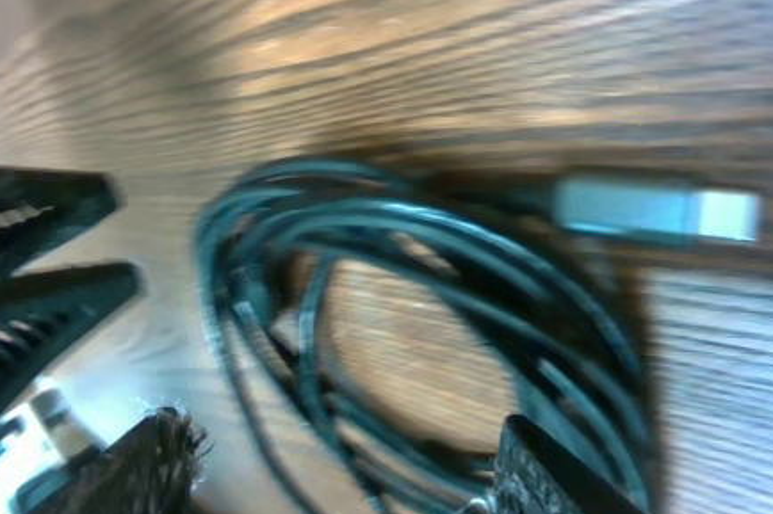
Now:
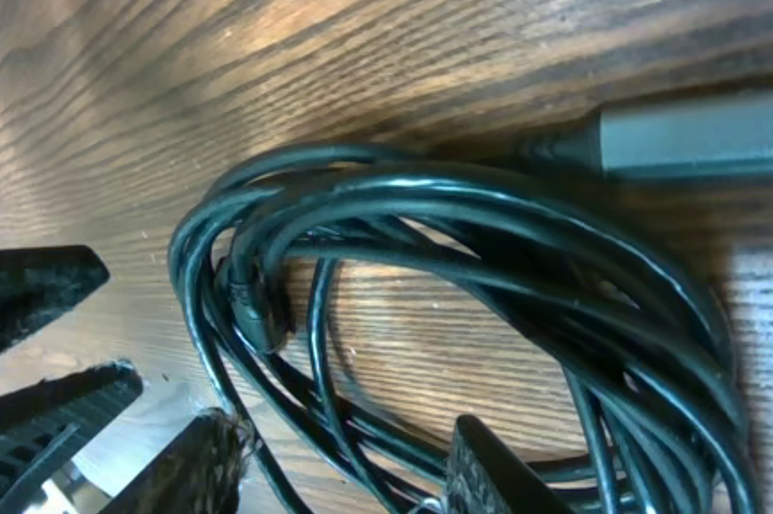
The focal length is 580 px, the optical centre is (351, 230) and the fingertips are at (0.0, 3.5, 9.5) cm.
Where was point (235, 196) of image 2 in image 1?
[261, 190]
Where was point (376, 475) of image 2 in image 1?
[346, 445]
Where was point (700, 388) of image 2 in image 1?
[616, 409]
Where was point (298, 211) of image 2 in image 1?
[311, 213]
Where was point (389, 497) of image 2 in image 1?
[354, 466]
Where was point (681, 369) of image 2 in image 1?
[603, 389]
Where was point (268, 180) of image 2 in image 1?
[290, 181]
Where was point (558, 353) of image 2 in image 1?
[508, 361]
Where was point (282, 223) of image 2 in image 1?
[296, 219]
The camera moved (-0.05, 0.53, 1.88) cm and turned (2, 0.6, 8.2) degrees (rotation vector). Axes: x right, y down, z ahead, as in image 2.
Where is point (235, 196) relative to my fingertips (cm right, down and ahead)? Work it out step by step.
Match in image 1: (261, 190)
Lens distortion: small
Without the rotation = (261, 190) rotated by (-2, -0.6, -8.2) degrees = (252, 224)
Shift in y = 224 - 196 = 28 px
Pixels from centre = 224 - 230 = -6 px
Depth = (focal length · move down - pixels from centre · move ahead) / shift = (580 · 0.53 - (-6) · 1.88) / 28 = (307.4 - (-11.28)) / 28 = 318.68 / 28 = 11.4 cm
Right of the camera = (x - centre x) · depth / focal length = (235 - 351) · 11.4 / 580 = -2.3 cm
Down from the camera = (y - centre y) · depth / focal length = (196 - 230) · 11.4 / 580 = -0.7 cm
From the fingertips = (right, down, depth) - fingertips = (-2.3, -0.7, 11.4) - (0.0, 3.5, 9.5) = (-2.3, -4.2, 1.9) cm
Between the fingers? no
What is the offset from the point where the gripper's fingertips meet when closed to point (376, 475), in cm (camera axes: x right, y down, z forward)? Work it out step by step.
Match in image 1: (346, 445)
Lens distortion: small
Without the rotation = (346, 445) rotated by (-2, -0.6, -8.2) degrees = (372, 467)
Shift in y = 467 - 475 = -8 px, too small to triangulate
Depth ≈ 17.5 cm
Right of the camera = (x - centre x) · depth / focal length = (376 - 351) · 17.5 / 580 = 0.8 cm
Down from the camera = (y - centre y) · depth / focal length = (475 - 230) · 17.5 / 580 = 7.4 cm
From the fingertips = (right, down, depth) - fingertips = (0.8, 7.4, 17.5) - (0.0, 3.5, 9.5) = (0.8, 3.9, 8.0) cm
Between the fingers? no
